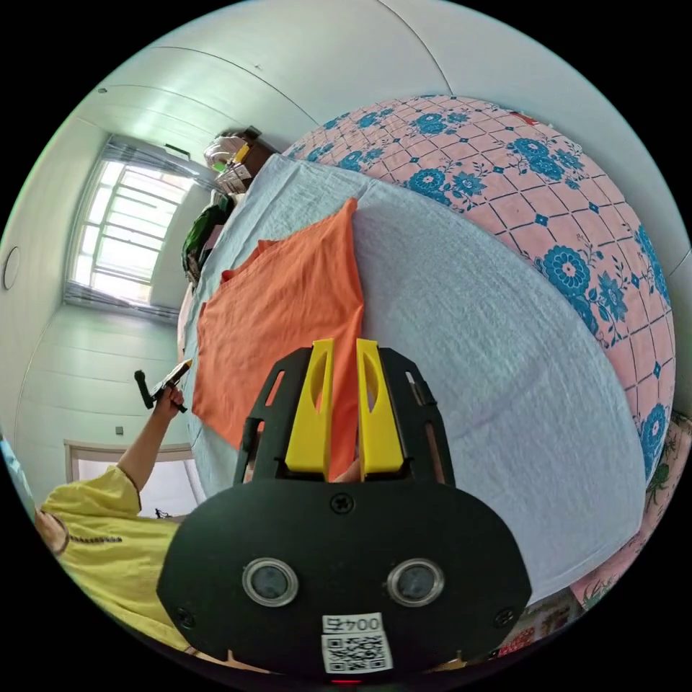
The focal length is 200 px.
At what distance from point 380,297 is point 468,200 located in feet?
0.432

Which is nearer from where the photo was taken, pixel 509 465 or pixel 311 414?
pixel 311 414

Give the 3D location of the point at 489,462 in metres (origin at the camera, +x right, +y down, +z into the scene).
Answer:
(0.103, 0.079, 0.109)

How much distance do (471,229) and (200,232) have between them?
4.846ft

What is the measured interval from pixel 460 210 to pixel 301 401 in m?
0.206

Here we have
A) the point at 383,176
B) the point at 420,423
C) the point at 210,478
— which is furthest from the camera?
the point at 210,478

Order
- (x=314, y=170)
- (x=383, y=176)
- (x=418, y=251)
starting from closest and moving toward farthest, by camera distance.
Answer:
1. (x=418, y=251)
2. (x=383, y=176)
3. (x=314, y=170)

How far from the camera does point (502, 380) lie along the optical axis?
4.45 inches

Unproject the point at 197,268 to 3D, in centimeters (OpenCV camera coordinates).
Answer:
(-102.6, -57.1, 110.6)

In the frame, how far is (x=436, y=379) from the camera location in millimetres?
143

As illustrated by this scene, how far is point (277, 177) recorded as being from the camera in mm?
374

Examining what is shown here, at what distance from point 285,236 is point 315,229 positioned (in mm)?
92

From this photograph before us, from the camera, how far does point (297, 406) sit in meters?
0.077

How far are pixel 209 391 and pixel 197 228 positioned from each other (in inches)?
48.01

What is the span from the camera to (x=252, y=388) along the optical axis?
28.6 cm

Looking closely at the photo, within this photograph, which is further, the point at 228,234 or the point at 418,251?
the point at 228,234

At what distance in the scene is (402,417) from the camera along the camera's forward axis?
7.3cm

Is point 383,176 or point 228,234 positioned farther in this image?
point 228,234

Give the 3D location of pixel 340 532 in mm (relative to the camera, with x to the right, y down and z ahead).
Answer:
(-1, 45, 38)

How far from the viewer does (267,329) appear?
278 mm

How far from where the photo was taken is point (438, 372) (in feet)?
0.467

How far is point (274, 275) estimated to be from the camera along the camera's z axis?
28.2 cm

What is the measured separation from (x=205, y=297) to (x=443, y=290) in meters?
0.685
